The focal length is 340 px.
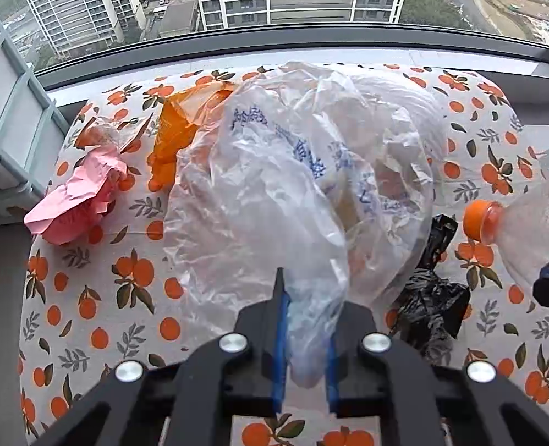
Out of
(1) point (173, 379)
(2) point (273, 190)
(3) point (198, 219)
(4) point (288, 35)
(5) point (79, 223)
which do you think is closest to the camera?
(1) point (173, 379)

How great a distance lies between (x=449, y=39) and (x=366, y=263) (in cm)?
135.0

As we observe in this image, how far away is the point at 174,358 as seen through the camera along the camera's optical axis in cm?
27.9

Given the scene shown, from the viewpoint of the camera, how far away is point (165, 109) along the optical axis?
0.257 meters

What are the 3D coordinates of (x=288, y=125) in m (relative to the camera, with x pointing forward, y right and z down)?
(0.133, 0.005, -0.039)

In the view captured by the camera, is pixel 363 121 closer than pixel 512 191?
Yes

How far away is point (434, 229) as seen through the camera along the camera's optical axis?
0.272 m

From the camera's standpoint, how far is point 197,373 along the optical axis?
7.2 cm

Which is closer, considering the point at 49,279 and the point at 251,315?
the point at 251,315

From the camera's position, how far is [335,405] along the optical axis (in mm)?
69

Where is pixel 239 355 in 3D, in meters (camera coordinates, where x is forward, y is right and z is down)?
(0.079, -0.009, 0.033)

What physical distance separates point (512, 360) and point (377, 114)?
0.286m

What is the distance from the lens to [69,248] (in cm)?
32.0

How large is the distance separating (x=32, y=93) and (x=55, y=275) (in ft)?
3.046

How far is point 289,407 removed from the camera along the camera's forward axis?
259mm

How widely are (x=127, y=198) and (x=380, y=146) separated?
0.286m

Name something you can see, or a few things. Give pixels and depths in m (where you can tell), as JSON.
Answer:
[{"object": "orange cap", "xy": [483, 219]}, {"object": "orange-patterned table", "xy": [95, 333], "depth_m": 0.286}, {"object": "large clear plastic bag", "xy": [304, 179]}, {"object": "orange bag", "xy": [177, 135], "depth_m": 0.267}]

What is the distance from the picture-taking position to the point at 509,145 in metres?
0.351
